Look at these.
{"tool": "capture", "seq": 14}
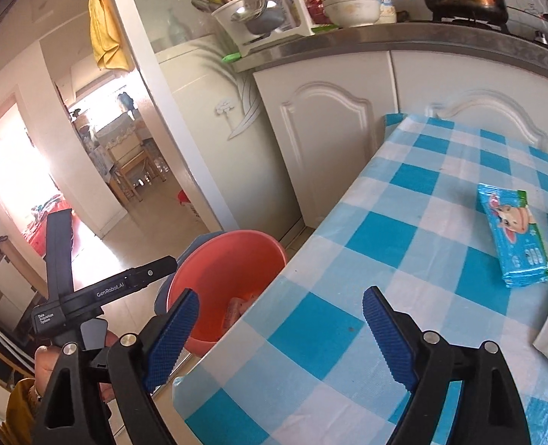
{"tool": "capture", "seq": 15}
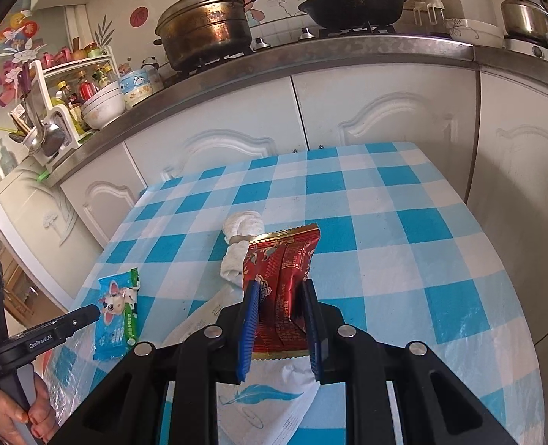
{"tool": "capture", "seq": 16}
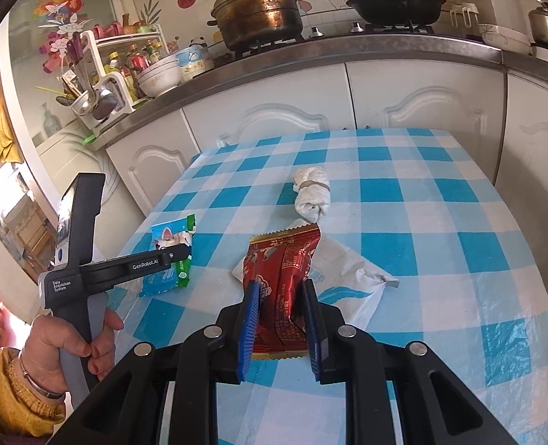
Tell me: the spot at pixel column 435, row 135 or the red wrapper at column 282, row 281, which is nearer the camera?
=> the red wrapper at column 282, row 281
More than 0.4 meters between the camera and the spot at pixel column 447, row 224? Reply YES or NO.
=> NO
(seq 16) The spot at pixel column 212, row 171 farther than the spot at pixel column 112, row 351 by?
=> about 0.320 meters
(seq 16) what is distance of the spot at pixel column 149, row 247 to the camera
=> about 0.329 meters
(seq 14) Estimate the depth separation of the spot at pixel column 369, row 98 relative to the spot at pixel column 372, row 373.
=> about 0.306 meters
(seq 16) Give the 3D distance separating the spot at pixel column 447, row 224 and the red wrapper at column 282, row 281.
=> about 0.217 meters
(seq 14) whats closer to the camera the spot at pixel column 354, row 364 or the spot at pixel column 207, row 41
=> the spot at pixel column 354, row 364
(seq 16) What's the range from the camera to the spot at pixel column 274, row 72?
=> about 0.427 meters
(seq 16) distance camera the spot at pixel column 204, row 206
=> about 0.369 meters
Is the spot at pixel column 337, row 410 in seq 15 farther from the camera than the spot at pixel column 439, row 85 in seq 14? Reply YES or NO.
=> NO
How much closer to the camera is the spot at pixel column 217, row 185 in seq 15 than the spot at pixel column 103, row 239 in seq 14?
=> 1.559 meters
